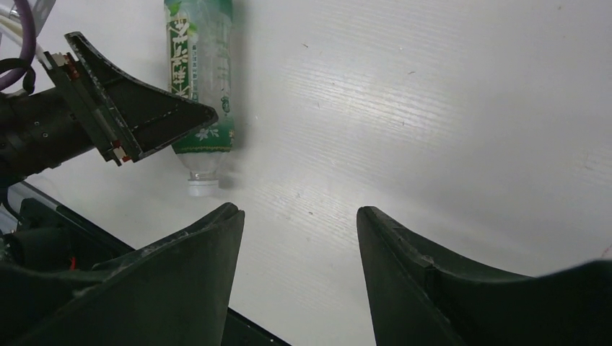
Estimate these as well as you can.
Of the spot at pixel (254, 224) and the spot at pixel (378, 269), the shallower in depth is the spot at pixel (378, 269).
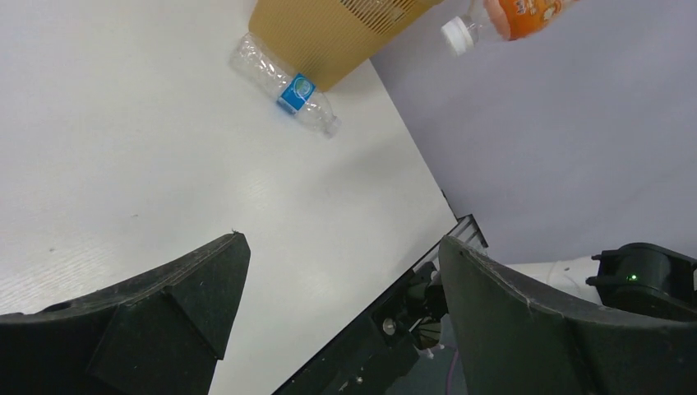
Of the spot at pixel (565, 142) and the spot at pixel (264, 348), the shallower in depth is the spot at pixel (264, 348).
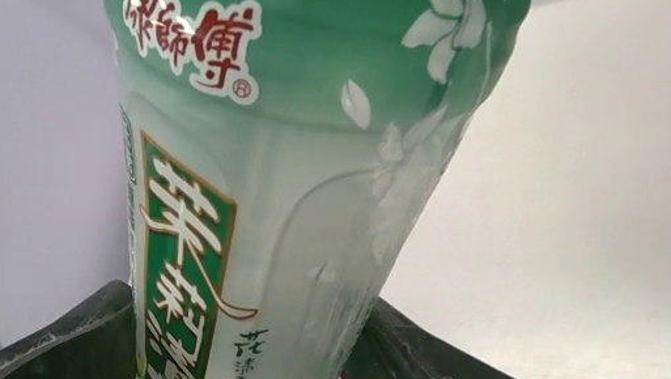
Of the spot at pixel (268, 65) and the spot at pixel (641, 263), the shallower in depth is the spot at pixel (268, 65).
